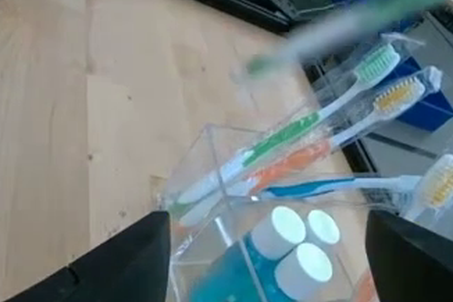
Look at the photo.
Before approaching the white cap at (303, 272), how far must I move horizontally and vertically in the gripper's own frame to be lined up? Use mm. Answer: Right 29 mm; down 80 mm.
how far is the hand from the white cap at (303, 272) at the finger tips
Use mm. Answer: Around 127 mm.
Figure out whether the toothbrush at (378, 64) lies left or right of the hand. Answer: Right.
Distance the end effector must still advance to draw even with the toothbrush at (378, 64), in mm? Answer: Around 173 mm.
